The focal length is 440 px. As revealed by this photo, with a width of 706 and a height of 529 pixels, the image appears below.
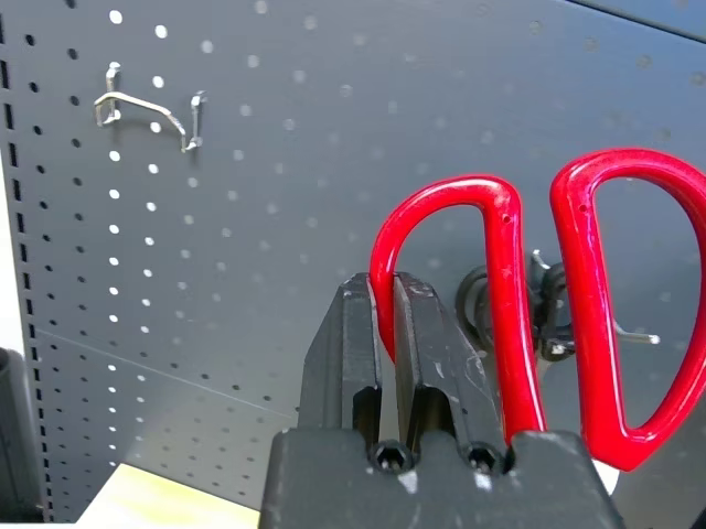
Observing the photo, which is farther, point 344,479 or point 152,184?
point 152,184

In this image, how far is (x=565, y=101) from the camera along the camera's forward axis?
20.1 centimetres

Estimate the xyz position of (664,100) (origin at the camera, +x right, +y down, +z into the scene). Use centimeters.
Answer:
(14.0, -7.4, 19.5)

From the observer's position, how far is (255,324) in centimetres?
28.6

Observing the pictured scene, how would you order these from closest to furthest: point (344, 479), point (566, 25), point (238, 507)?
point (344, 479)
point (566, 25)
point (238, 507)

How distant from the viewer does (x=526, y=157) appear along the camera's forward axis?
21.4 cm

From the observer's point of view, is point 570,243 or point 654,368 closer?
point 570,243

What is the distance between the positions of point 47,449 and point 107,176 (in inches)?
10.83

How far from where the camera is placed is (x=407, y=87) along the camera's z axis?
21.0cm

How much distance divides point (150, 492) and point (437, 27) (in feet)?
1.308

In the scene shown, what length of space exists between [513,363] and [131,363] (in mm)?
295

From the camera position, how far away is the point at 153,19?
216 mm

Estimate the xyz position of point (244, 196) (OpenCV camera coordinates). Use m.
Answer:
(-0.062, -0.040, 0.249)

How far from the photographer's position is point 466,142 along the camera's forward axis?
0.216 m

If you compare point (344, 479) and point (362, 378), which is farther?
point (362, 378)

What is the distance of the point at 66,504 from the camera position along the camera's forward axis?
1.344ft

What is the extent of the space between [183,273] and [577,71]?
244 millimetres

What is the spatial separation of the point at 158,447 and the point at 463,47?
0.361m

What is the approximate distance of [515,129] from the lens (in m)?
0.210

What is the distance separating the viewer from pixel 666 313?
0.776 feet

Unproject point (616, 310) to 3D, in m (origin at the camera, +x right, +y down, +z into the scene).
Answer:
(0.146, 0.025, 0.241)

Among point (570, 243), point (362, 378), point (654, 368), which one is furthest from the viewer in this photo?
point (654, 368)

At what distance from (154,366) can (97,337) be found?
0.152 feet
